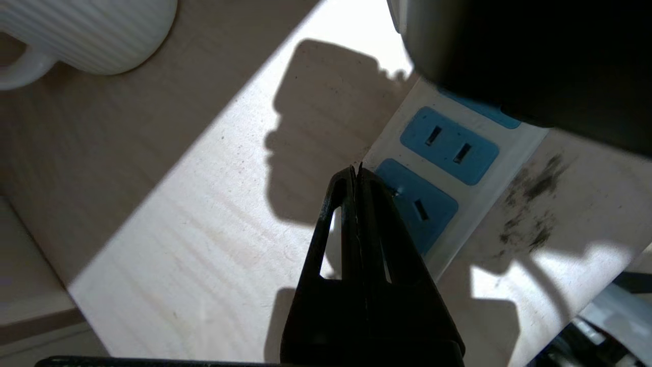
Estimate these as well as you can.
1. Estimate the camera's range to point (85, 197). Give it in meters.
0.217 meters
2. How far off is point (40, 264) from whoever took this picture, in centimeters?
21.9 centimeters
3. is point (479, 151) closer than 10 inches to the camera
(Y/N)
Y
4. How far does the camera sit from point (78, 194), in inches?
8.6 inches
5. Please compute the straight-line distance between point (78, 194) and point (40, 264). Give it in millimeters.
53 millimeters
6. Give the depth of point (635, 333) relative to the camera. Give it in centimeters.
49.0 centimeters
